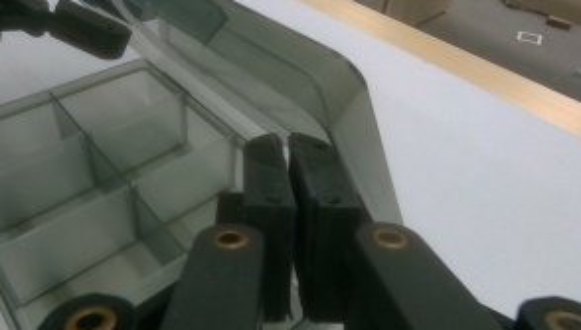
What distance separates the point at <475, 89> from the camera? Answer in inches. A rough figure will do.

about 15 inches

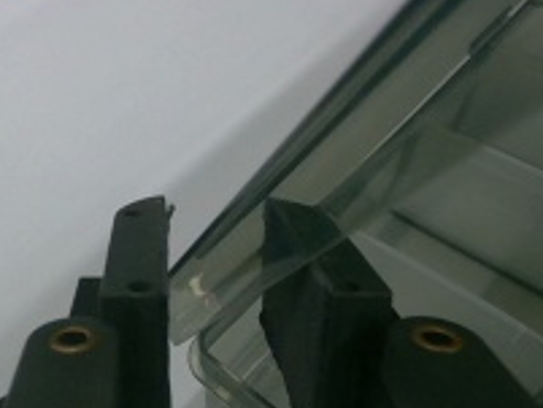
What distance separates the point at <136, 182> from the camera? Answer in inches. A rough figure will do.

about 8 inches

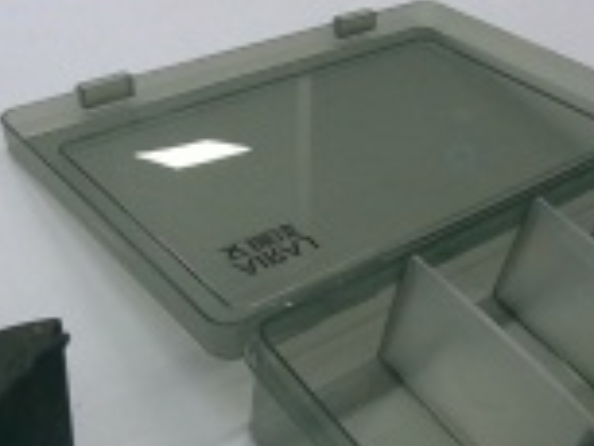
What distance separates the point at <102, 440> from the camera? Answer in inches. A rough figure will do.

about 8 inches

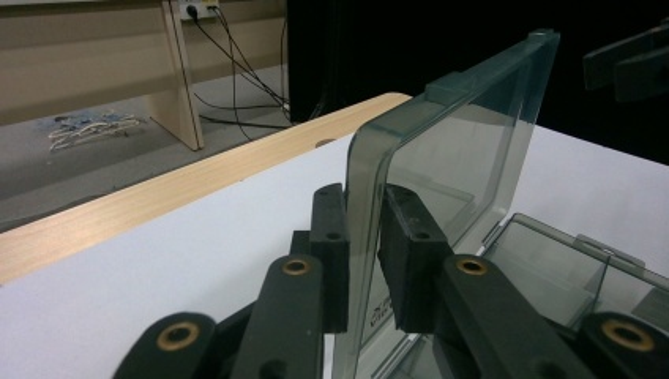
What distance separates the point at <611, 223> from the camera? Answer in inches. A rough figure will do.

about 13 inches

